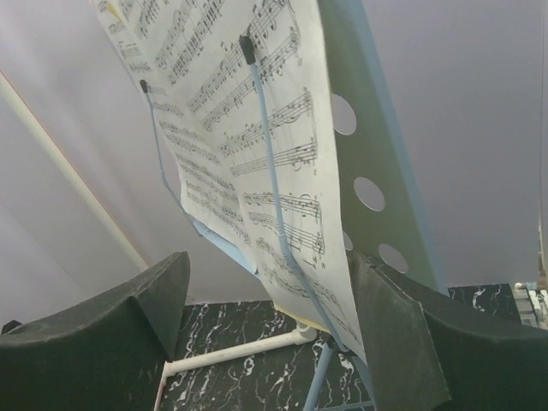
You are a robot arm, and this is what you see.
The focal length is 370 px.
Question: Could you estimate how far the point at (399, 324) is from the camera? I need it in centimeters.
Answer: 9.2cm

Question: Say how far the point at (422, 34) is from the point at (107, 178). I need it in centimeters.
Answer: 69.1cm

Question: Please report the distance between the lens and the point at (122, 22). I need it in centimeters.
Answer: 34.2cm

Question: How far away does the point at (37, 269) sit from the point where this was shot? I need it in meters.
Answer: 1.033m

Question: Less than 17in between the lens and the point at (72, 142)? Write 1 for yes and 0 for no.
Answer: 0

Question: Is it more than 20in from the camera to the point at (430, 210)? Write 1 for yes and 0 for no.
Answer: 1

